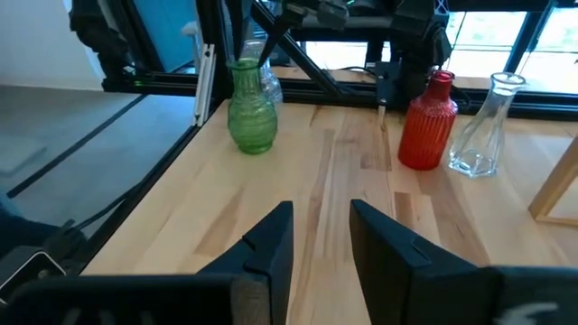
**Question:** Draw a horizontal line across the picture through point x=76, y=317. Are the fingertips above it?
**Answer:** yes

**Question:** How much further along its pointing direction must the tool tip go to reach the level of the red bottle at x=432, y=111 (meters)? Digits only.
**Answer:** 0.268

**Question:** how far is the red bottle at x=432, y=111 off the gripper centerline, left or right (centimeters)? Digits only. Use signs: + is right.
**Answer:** 16.0

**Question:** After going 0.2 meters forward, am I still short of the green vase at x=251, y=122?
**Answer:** yes

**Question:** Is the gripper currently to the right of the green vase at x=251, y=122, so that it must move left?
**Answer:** yes

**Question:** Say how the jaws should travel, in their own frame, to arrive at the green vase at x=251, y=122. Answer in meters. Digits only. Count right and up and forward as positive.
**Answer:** [-0.071, -0.035, 0.307]

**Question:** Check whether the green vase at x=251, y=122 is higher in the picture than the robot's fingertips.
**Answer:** yes

